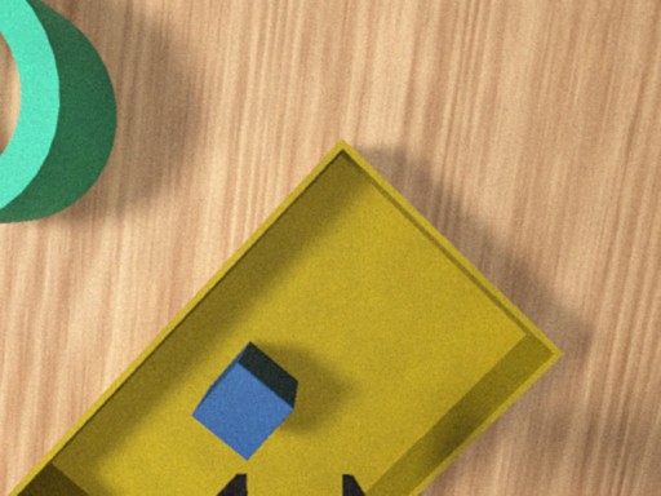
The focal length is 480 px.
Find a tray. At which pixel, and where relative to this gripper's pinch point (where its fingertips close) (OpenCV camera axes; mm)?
(346, 342), offset (19, -31, 80)

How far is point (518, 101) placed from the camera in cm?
22.4

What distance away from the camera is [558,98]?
0.22 metres

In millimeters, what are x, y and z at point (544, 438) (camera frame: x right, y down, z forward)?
(108, 97, 241)

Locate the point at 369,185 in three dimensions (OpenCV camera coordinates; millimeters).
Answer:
(19, -30, 225)

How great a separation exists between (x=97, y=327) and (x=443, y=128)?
0.637ft

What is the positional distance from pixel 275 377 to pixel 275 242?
0.206 ft

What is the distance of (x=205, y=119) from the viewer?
8.84 inches

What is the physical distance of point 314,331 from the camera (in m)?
0.23

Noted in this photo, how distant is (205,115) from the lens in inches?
8.83

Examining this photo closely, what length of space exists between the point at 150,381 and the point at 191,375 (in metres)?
0.02

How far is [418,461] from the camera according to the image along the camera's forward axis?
0.22m

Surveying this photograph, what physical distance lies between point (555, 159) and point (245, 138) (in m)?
0.15

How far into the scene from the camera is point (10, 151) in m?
0.18

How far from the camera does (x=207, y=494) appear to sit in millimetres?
241

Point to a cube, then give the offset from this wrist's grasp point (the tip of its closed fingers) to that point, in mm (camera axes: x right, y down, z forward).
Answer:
(248, 401), offset (-24, -12, 51)
